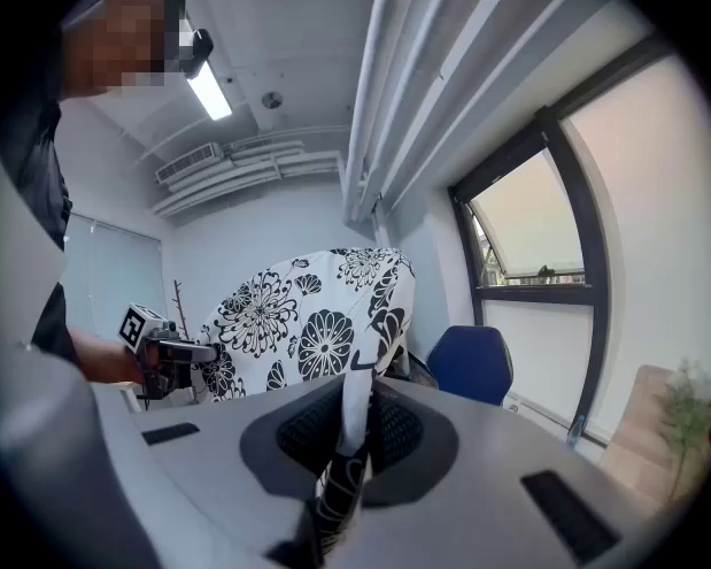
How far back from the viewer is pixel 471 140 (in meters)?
0.63

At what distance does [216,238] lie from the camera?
5.548 feet

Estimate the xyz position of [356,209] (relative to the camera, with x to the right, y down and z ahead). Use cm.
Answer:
(1.0, -76.3, 168.8)

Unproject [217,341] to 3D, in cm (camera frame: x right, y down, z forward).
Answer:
(-23.9, 9.9, 24.8)

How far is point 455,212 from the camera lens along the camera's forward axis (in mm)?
1149

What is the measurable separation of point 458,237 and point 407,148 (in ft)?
2.40

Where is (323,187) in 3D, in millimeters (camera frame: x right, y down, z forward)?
(-374, -1116, 1841)

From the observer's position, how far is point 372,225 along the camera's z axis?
1911mm

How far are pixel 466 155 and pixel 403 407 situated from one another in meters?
1.23

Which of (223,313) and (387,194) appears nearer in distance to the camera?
(223,313)

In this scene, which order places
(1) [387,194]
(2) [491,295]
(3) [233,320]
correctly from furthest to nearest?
1. (1) [387,194]
2. (2) [491,295]
3. (3) [233,320]

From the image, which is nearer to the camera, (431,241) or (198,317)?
(431,241)

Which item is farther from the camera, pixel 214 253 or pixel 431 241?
pixel 214 253

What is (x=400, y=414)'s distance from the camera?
63 millimetres

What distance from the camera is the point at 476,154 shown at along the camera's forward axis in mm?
736

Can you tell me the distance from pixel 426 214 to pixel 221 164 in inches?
77.92

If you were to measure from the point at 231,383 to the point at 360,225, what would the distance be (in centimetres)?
187.5

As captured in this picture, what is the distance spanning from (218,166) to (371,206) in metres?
1.60

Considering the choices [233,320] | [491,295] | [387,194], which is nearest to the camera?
[233,320]

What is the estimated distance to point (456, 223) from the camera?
1158 mm

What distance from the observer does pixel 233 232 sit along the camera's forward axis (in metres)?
1.72

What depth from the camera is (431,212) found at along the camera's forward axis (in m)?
1.14

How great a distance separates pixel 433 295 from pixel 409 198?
84.6 cm
